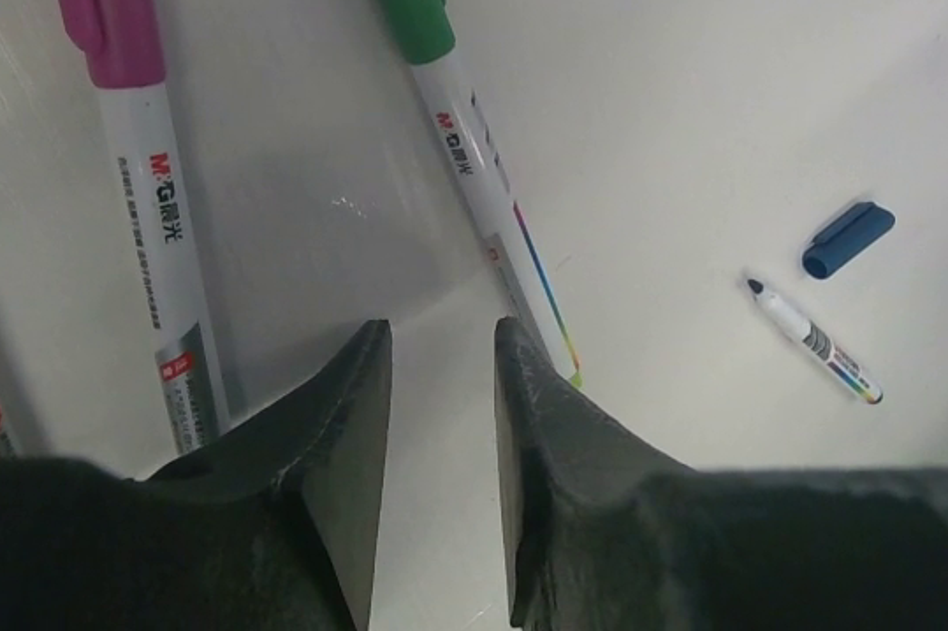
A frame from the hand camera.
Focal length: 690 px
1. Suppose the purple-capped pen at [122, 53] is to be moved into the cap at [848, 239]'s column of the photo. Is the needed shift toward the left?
No.
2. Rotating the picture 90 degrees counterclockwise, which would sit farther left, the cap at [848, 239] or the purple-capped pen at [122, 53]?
The purple-capped pen.
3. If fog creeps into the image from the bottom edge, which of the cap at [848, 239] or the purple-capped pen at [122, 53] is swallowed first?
The cap.
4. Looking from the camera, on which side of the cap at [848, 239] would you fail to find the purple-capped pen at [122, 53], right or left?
Right.
